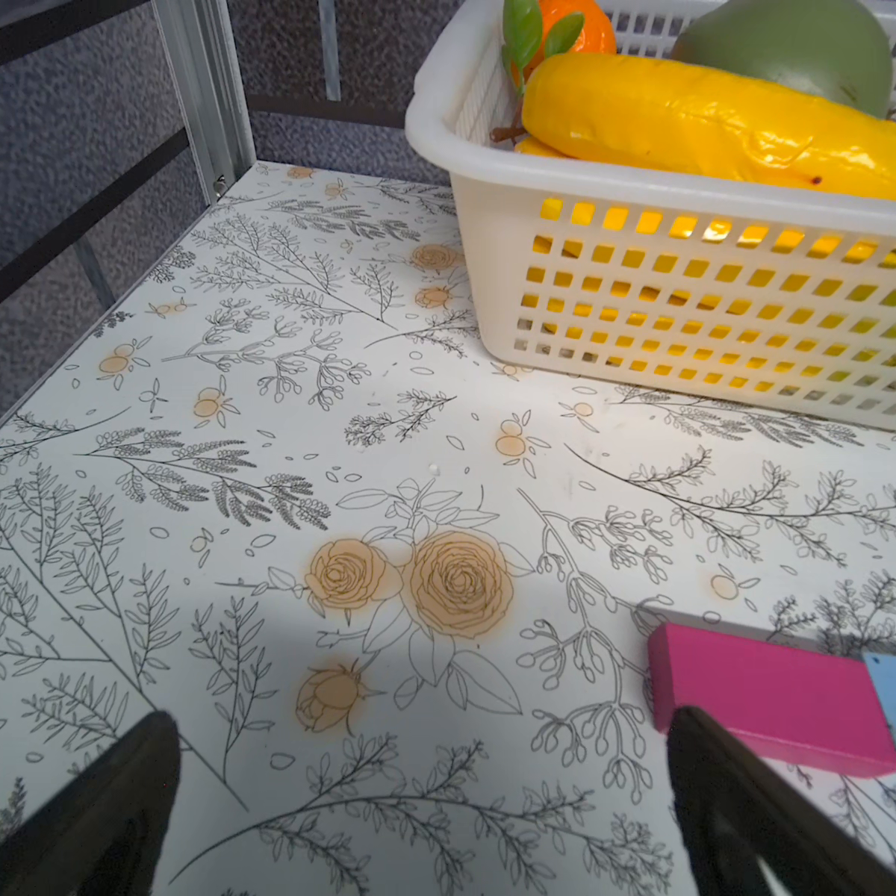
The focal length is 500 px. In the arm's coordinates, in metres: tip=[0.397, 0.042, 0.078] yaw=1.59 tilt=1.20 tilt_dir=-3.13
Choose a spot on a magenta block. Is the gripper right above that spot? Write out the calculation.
Magenta block: pixel (770, 707)
Spot straight below the gripper: (412, 795)
Error right in the picture ≈ 0.104 m
Error up in the picture ≈ 0.018 m
Picture right, in the arm's axes = (cos(yaw), sin(yaw)) = (cos(1.59), sin(1.59)) = (-0.019, 1.000)
Picture up, in the arm's axes = (-sin(yaw), cos(yaw)) = (-1.000, -0.019)
Move = error right · picture right + error up · picture up = 0.104 · (-0.019, 1.000) + 0.018 · (-1.000, -0.019) = (-0.020, 0.104) m
Goal = tip + move = (0.397, 0.042) + (-0.020, 0.104) = (0.377, 0.146) m
Length of the move = √((-0.020)² + 0.104²) = 0.106 m
Lined up (within 0.02 m)? 0.106 ≥ 0.02, so no
